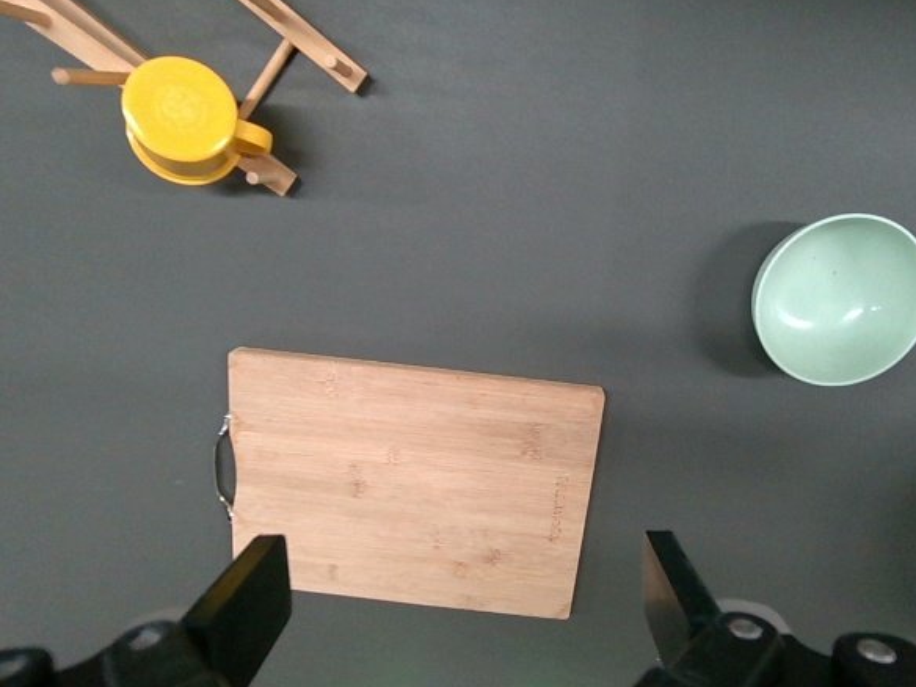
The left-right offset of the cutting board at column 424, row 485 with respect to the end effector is 6.5 cm left.
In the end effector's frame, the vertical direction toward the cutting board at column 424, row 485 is down.
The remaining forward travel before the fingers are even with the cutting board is 38.0 cm.
